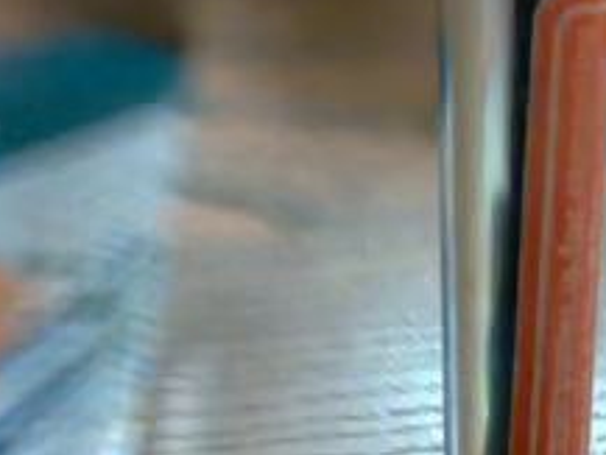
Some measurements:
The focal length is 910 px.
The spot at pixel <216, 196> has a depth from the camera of 179mm.
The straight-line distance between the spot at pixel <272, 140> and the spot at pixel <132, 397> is 60mm.
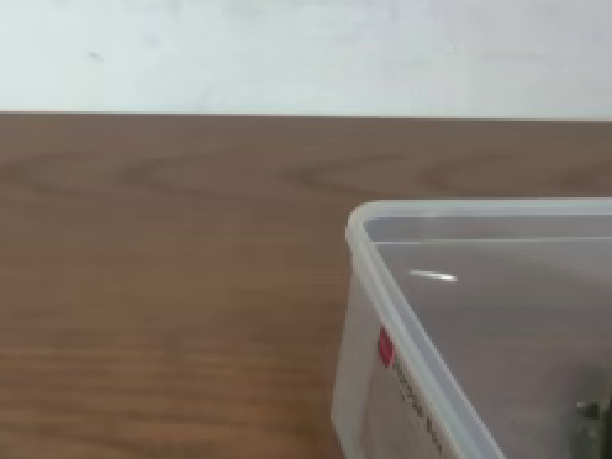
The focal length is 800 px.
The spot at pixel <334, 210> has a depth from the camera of 526mm.
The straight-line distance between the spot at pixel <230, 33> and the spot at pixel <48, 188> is 189mm.
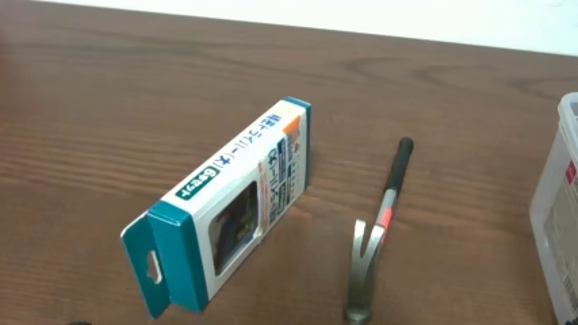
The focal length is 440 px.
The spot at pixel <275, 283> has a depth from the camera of 283mm.
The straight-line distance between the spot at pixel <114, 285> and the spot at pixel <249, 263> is 84mm.
